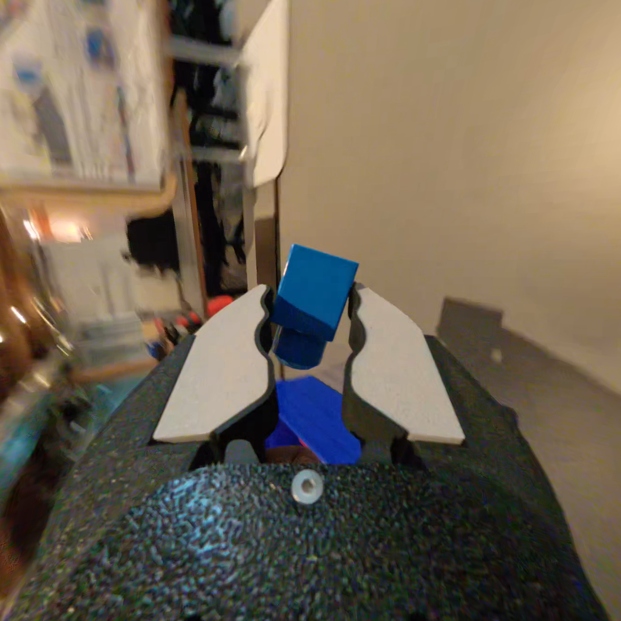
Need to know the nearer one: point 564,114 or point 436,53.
point 564,114
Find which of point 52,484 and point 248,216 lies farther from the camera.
point 52,484
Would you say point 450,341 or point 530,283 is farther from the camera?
point 450,341
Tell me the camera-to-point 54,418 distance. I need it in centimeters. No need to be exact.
495 cm
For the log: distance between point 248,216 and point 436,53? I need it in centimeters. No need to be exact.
42 cm
